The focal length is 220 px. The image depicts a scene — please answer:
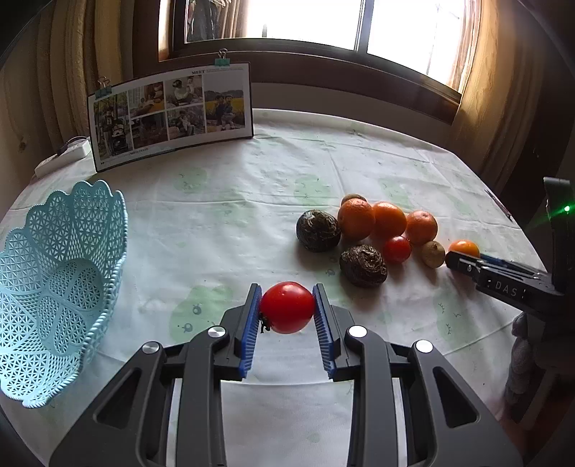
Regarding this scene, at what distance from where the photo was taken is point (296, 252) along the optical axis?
19.5cm

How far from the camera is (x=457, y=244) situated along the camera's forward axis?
0.187 m

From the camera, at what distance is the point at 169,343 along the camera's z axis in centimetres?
12.6

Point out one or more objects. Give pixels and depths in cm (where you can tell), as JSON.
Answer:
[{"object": "smooth round tomato", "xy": [286, 307], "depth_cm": 10.5}, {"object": "lacy plastic basket", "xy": [54, 287]}]

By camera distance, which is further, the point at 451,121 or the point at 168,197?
the point at 451,121

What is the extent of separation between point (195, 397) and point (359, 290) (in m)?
0.154

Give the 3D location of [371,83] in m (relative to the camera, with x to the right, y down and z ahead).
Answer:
(0.301, -0.533, 0.597)

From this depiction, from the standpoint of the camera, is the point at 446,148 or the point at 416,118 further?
the point at 446,148

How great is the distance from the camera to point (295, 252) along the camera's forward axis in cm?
19.5

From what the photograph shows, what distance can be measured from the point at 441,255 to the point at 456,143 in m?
0.854

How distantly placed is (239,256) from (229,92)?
29.5 cm

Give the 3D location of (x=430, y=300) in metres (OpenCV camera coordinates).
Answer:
(0.136, 0.060, 0.168)

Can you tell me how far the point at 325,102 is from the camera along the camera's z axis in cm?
64.6

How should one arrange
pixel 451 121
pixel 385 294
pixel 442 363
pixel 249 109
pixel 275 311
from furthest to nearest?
1. pixel 451 121
2. pixel 249 109
3. pixel 385 294
4. pixel 275 311
5. pixel 442 363

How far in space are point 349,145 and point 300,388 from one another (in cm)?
39.2

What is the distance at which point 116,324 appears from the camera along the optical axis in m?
0.125

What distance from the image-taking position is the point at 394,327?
150mm

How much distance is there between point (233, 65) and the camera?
11.31 inches
